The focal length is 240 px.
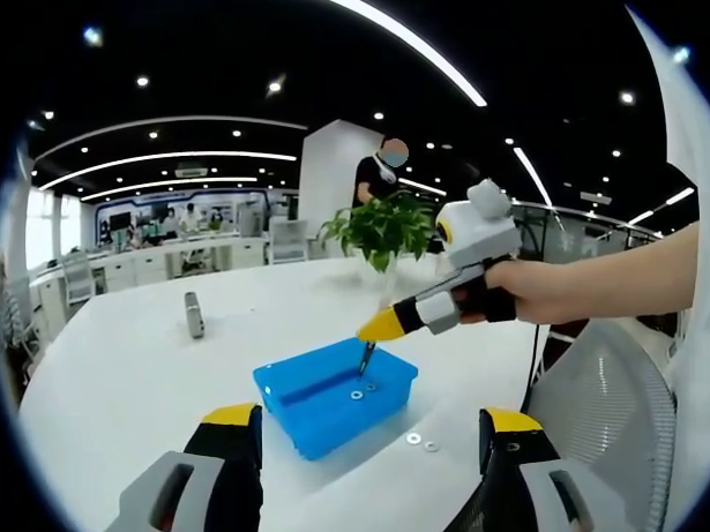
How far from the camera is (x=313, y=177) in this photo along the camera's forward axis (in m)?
3.520

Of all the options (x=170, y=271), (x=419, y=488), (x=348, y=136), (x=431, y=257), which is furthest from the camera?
(x=348, y=136)

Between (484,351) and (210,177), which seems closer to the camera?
(484,351)

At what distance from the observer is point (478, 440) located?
7.77 inches

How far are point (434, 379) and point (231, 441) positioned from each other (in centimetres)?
32.9

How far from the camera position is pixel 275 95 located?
2.509 meters

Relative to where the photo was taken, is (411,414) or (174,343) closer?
(411,414)

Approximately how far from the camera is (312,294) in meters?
0.723

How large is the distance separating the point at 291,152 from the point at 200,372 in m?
5.220

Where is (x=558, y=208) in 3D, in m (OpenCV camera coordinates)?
(4.300, -1.406, 3.800)

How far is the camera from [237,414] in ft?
0.274

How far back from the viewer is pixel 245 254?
2542mm

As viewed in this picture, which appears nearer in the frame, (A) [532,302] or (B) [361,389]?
(A) [532,302]

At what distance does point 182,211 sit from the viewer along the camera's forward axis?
166.39 inches

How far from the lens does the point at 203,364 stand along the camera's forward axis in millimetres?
327

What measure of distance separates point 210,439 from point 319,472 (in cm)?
16.9

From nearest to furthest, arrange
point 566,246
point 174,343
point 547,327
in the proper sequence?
point 174,343
point 547,327
point 566,246

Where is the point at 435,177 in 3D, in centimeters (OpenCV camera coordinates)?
(168.3, -194.0, 478.0)

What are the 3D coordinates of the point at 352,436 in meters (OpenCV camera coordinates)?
(-0.006, 0.180, 0.213)

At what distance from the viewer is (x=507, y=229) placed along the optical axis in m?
0.187

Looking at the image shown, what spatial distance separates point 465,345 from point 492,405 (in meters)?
0.181

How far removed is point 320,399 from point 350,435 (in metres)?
0.076

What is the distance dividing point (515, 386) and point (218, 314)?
0.646 meters
